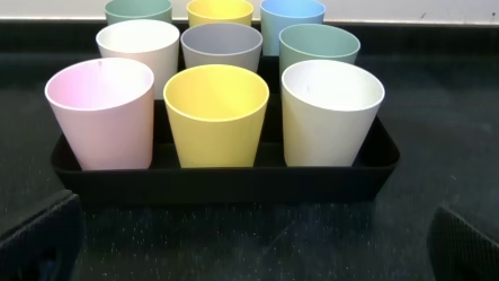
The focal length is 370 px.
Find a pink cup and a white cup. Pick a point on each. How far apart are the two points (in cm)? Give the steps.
Pink cup: at (100, 113), depth ≈ 24.7 cm
White cup: at (331, 113), depth ≈ 24.7 cm
Offset in the image plane ≈ 15.6 cm
Depth offset = 24.7 - 24.7 = 0.0 cm
Distance = sqrt(offset in the image plane^2 + depth offset^2) = sqrt(15.6^2 + 0.0^2) = 15.6 cm
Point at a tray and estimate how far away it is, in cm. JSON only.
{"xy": [223, 182], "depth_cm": 26.8}
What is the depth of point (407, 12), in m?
0.480
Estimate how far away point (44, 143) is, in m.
0.339
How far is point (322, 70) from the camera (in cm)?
28.9
